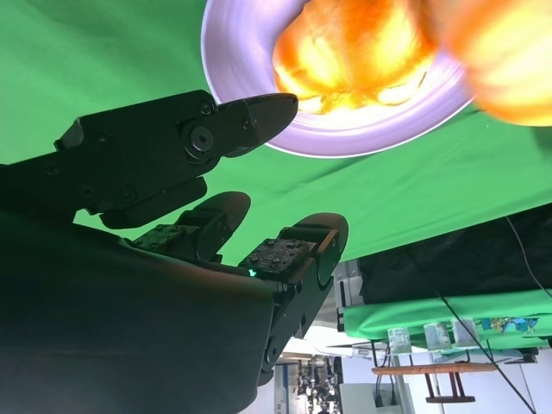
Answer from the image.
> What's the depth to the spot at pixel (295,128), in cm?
27.6cm
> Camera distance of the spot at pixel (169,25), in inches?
8.3in
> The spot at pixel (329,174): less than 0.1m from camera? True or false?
false
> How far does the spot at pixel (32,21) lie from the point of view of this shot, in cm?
20.4cm
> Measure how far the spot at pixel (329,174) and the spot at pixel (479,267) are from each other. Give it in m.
0.533m
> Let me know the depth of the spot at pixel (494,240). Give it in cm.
70.7cm
